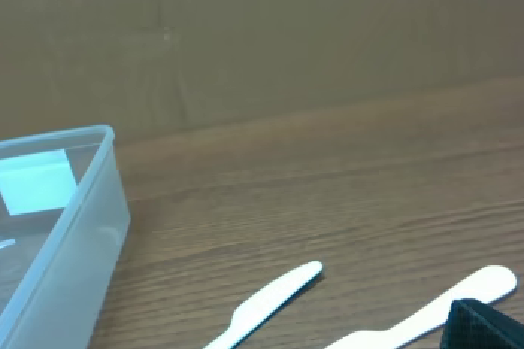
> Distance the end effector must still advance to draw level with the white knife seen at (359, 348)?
around 14.6 cm
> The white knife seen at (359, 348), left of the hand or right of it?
right
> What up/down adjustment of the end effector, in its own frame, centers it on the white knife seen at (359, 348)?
16.1 cm down
